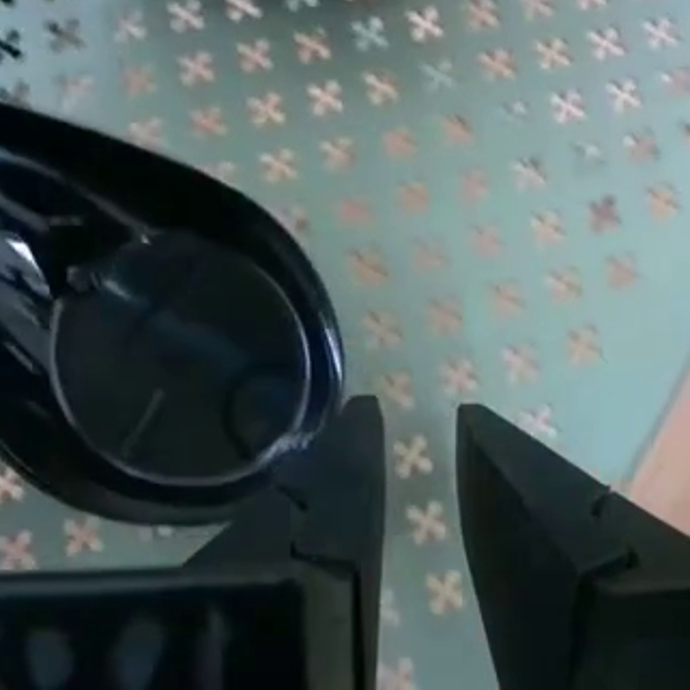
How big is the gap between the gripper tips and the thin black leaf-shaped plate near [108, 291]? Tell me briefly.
Straight-line range from the fingertips to the thin black leaf-shaped plate near [108, 291]: 5.3 cm.

